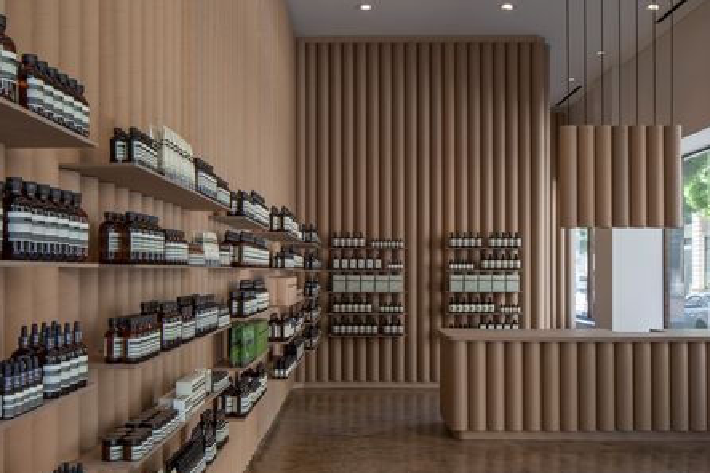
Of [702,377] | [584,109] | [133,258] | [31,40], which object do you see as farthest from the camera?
[584,109]

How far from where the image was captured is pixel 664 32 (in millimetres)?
9658

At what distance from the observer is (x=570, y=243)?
10.8m

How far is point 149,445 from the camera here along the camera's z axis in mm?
2753

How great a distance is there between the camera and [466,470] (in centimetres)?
574

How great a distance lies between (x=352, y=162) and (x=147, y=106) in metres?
6.78

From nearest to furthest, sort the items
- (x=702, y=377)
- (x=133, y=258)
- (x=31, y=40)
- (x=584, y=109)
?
(x=31, y=40), (x=133, y=258), (x=702, y=377), (x=584, y=109)

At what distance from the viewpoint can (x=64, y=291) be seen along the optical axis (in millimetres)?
2456

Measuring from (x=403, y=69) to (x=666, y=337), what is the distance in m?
5.14

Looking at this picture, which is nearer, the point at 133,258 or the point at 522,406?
the point at 133,258

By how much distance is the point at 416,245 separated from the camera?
9.87m

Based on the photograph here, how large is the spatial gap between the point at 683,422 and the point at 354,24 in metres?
6.18

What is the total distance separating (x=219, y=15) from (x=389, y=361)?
5976 mm

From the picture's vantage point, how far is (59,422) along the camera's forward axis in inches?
96.4

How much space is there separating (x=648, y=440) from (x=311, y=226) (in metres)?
4.57

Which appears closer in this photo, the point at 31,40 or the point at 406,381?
the point at 31,40

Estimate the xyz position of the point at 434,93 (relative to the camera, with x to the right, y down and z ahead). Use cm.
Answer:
(108, -193, 1004)

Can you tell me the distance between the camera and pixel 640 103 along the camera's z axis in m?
10.4

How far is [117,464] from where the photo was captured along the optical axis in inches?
99.8

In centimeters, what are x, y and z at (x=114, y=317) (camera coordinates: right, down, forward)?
(-94, 32, 283)

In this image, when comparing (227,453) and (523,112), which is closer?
(227,453)

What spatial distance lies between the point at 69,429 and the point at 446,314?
25.0ft

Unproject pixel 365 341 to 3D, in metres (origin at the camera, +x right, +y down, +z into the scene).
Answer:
(0.14, 1.42, 9.81)
